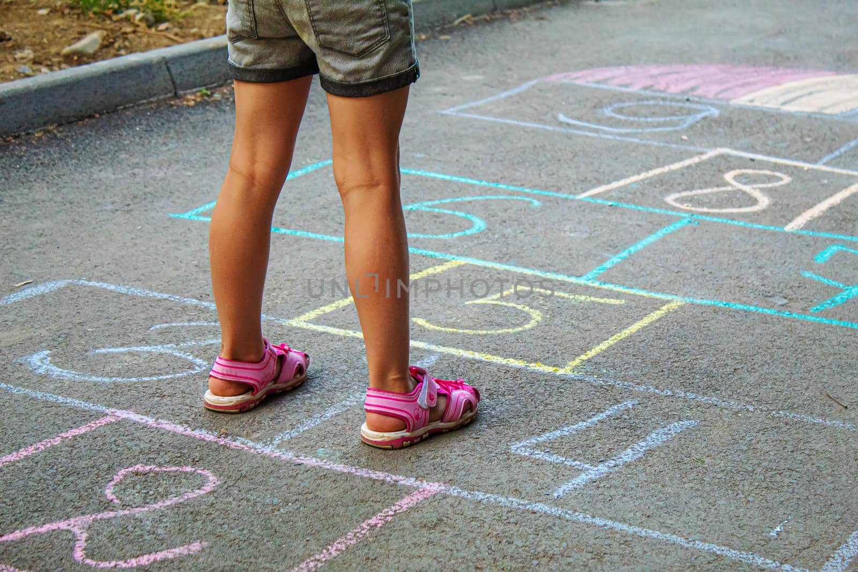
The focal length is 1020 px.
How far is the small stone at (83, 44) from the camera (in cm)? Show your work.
Opposite edges: (61, 54), (102, 31)
True span ≈ 32.0 cm
Span in pixels = √((102 − 61)² + (54 − 31)²) = 47 px
Depth = focal length × true span / span in pixels = 1020 × 32.0 / 47 = 694.5 cm
